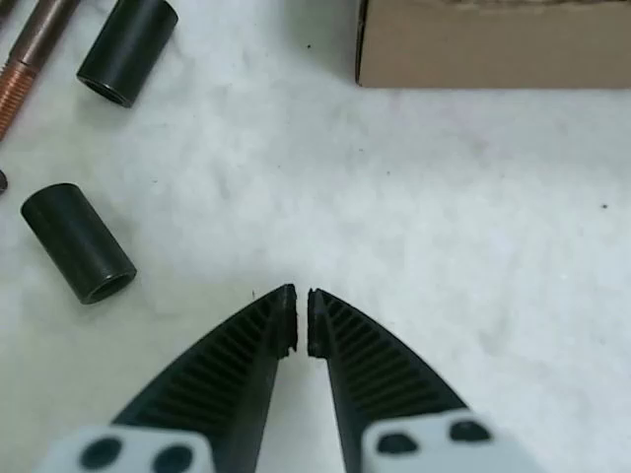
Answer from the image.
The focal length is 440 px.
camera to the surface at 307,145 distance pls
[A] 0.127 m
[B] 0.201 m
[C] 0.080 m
[B]
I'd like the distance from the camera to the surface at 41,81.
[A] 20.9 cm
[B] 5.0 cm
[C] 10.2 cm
[A]
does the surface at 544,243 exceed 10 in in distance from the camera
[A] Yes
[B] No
[B]
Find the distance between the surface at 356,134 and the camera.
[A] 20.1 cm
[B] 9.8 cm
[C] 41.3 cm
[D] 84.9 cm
[A]
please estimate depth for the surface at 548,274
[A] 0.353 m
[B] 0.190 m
[B]
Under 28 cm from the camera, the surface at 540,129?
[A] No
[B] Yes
[B]
